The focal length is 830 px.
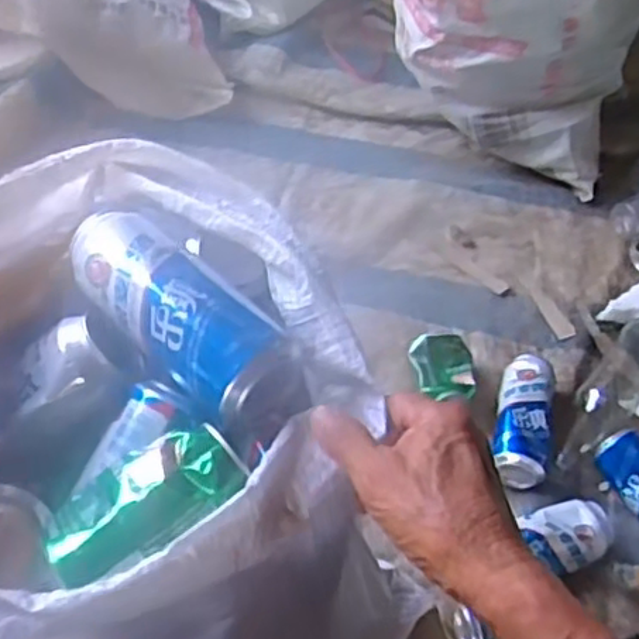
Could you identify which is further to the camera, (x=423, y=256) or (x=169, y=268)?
(x=423, y=256)

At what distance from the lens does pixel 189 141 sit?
4.704 ft

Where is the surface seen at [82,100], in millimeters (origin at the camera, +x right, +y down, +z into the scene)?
(-410, -378, 1409)

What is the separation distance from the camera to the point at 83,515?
42.9 cm

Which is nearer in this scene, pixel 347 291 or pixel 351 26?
pixel 347 291

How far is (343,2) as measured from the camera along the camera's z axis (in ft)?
5.394

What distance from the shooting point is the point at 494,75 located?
126.4 cm

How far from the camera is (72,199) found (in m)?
0.564

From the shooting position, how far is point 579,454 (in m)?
1.052

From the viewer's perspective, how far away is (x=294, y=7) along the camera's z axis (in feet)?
5.034

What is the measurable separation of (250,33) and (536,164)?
1.890 feet

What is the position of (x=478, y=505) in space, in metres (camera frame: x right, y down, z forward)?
(0.075, 0.088, 0.394)

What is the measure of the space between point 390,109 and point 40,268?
3.351ft

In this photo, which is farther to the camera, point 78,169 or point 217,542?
point 78,169

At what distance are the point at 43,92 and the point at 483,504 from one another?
1216mm

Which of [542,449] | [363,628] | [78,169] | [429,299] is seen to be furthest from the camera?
[429,299]

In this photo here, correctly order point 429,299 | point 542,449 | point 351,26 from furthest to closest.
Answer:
1. point 351,26
2. point 429,299
3. point 542,449

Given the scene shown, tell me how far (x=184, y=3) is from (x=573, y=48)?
0.641m

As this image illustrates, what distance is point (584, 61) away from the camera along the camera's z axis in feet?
4.135

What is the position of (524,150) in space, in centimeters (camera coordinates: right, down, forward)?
(33.3, -27.7, 136.4)

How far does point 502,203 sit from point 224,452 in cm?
98.6

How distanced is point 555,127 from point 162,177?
90.7 centimetres

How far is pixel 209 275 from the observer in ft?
1.659
